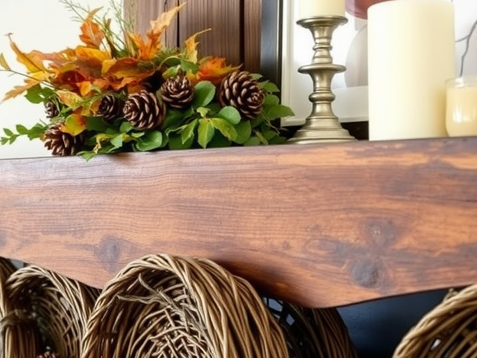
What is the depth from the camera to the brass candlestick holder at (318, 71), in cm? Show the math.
Edge pixels: (322, 16), (321, 142)
True size parallel to the image plane: about 13.5 cm
Apparent size = sqrt((322 - 321)^2 + (142 - 16)^2) = 126 px
Focal length: about 890 px
Depth = focal length * true size / apparent size = 890 * 13.5 / 126 = 95.4 cm
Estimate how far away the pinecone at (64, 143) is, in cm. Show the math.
Edge pixels: (43, 134), (78, 152)
True size parallel to the image plane: about 4.6 cm
Apparent size = sqrt((78 - 43)^2 + (152 - 134)^2) = 39 px
Depth = focal length * true size / apparent size = 890 * 4.6 / 39 = 105.0 cm
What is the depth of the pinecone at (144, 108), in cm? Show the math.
Edge pixels: (122, 111), (165, 111)
True size parallel to the image plane: about 4.7 cm
Apparent size = 165 - 122 = 43 px
Depth = focal length * true size / apparent size = 890 * 4.7 / 43 = 97.3 cm
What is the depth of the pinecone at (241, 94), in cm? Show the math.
Edge pixels: (247, 71), (247, 119)
True size parallel to the image plane: about 5.0 cm
Apparent size = 119 - 71 = 48 px
Depth = focal length * true size / apparent size = 890 * 5.0 / 48 = 92.7 cm
